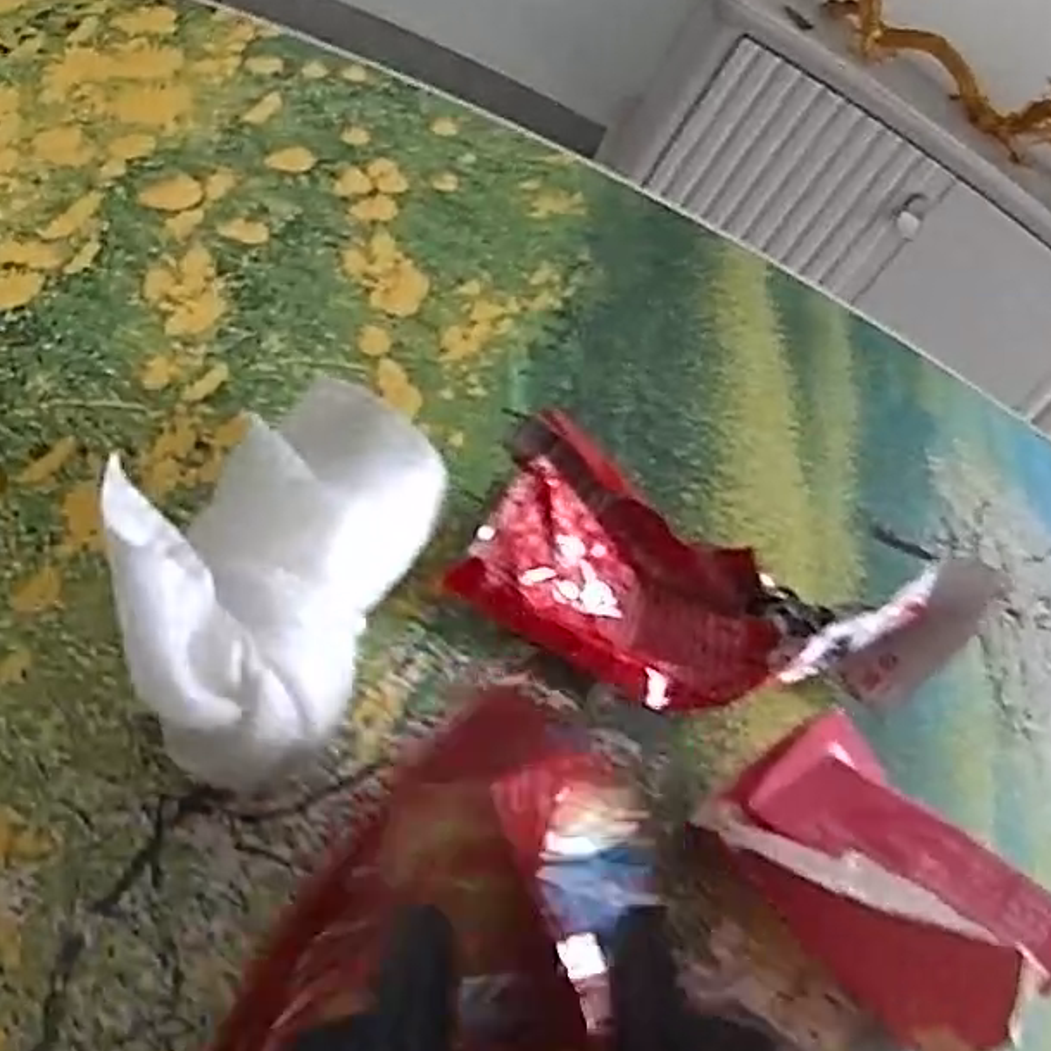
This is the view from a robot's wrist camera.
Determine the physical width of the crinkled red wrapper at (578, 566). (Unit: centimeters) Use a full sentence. Side to side, the width of the crinkled red wrapper at (578, 566) is about 3.4 centimeters.
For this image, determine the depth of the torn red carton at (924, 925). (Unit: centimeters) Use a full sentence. Looking through the camera, the torn red carton at (924, 925) is about 16.5 centimeters away.
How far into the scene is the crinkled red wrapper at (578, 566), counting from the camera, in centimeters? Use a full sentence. The camera is separated from the crinkled red wrapper at (578, 566) by 19.5 centimeters.
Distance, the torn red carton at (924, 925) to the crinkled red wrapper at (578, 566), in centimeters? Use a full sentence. The actual distance between the torn red carton at (924, 925) and the crinkled red wrapper at (578, 566) is close to 8.9 centimeters.
